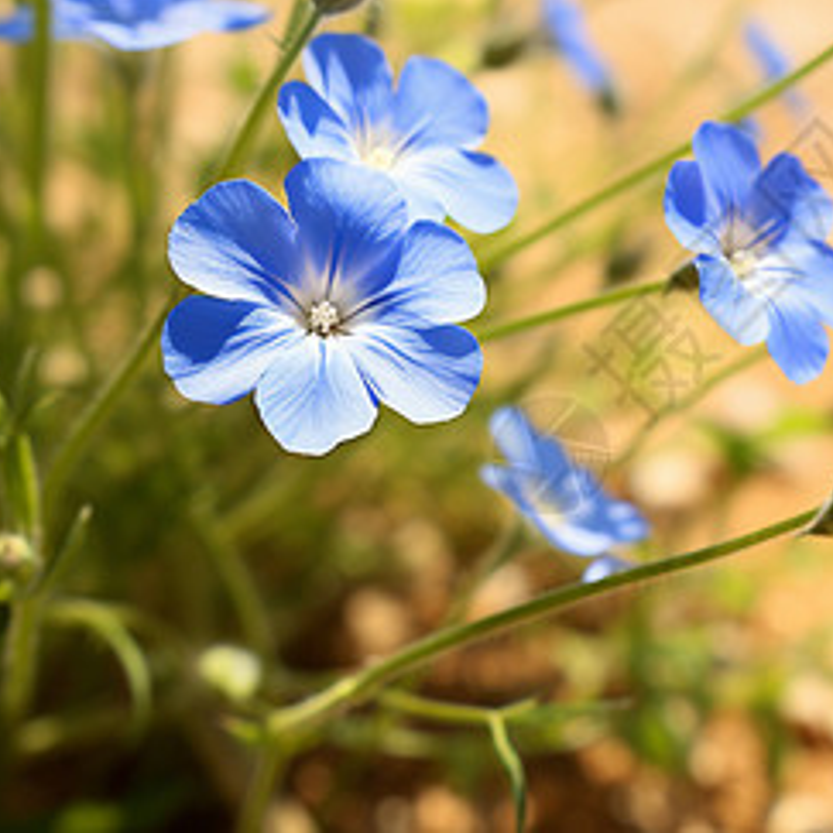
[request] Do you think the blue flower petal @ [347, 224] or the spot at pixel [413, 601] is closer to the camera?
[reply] The blue flower petal @ [347, 224]
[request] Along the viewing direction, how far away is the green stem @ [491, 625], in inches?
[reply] 6.0in
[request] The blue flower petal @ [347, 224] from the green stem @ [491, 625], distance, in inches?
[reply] 1.3in
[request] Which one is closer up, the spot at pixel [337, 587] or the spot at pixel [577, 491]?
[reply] The spot at pixel [577, 491]
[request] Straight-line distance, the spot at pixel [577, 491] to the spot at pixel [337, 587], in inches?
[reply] 3.4in
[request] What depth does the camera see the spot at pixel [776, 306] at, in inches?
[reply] 6.3in
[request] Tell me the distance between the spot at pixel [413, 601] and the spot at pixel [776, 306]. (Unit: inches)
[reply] 4.9in
